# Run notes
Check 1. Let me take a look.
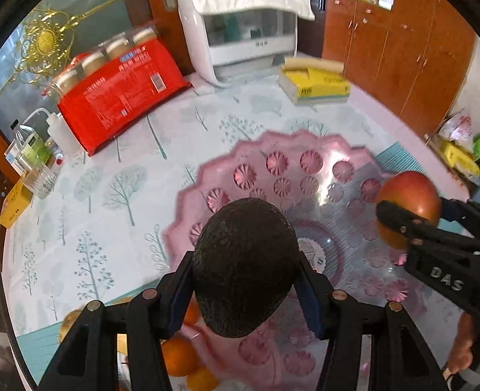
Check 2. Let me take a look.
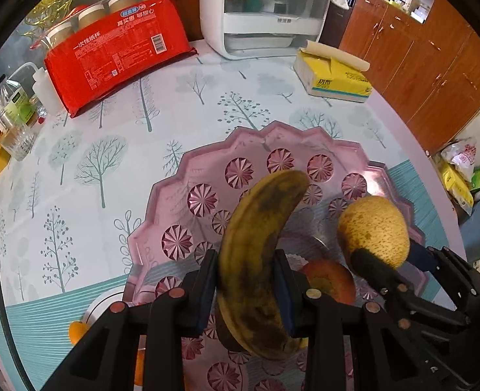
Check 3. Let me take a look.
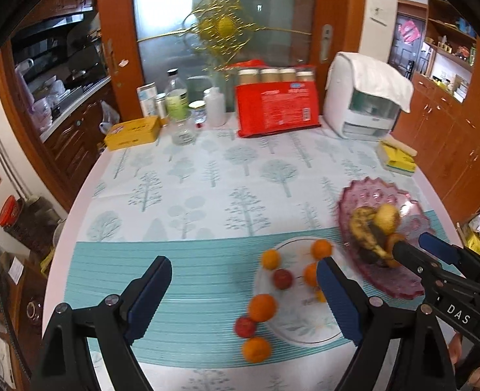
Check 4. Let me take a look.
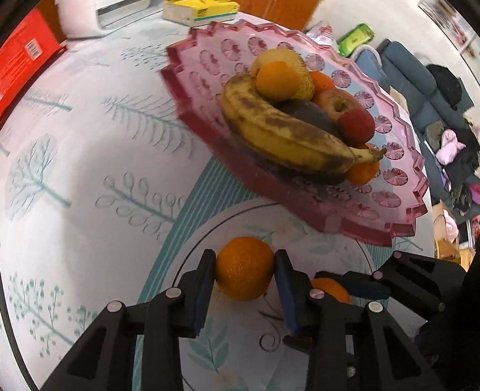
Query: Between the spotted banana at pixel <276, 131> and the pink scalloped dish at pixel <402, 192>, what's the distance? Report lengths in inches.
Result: Approx. 5.5 inches.
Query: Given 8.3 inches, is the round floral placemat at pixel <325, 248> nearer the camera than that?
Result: Yep.
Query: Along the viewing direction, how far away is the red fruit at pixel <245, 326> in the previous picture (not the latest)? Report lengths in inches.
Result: Approx. 9.6 inches.
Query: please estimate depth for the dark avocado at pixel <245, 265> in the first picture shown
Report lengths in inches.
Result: Approx. 3.4 inches.
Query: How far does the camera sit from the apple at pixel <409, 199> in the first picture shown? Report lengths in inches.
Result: Approx. 4.4 inches.
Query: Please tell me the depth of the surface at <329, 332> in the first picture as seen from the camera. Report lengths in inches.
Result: Approx. 2.4 inches.
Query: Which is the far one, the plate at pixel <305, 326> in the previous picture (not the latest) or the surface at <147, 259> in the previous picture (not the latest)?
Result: The surface at <147, 259> in the previous picture (not the latest).
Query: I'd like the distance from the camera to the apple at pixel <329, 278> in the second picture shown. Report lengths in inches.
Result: Approx. 5.4 inches.
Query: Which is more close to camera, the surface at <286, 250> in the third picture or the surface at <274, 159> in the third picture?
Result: The surface at <286, 250> in the third picture.
